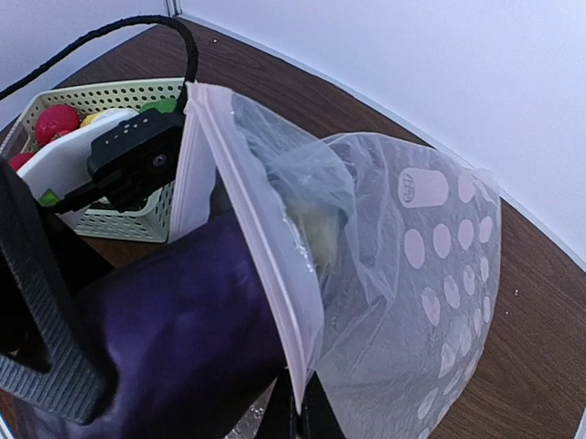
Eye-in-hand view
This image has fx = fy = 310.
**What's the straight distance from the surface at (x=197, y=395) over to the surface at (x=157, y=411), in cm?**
1.2 centimetres.

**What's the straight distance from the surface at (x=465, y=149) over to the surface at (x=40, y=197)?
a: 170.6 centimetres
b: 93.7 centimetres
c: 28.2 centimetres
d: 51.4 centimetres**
d

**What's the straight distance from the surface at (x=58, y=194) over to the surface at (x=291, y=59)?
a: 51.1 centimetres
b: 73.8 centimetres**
a

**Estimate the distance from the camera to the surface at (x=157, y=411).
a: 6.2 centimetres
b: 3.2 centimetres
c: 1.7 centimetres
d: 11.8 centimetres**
a

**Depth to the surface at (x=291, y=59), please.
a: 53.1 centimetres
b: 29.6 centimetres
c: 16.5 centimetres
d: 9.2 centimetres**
a

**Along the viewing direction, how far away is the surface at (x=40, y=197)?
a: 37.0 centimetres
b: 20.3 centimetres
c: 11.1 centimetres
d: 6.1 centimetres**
c

